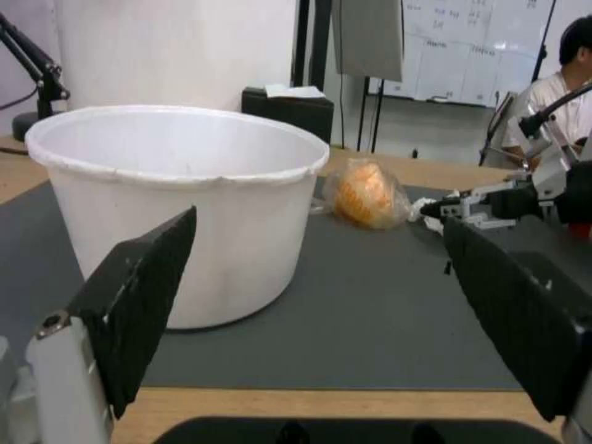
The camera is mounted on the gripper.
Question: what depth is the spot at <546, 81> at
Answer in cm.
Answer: 184.8 centimeters

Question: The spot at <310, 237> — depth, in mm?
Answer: 356 millimeters

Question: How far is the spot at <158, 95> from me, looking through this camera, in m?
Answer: 0.725 meters

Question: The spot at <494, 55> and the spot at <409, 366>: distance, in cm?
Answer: 328.7 centimeters

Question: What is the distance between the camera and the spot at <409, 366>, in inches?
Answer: 8.7 inches

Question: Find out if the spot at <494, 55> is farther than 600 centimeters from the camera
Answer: nope

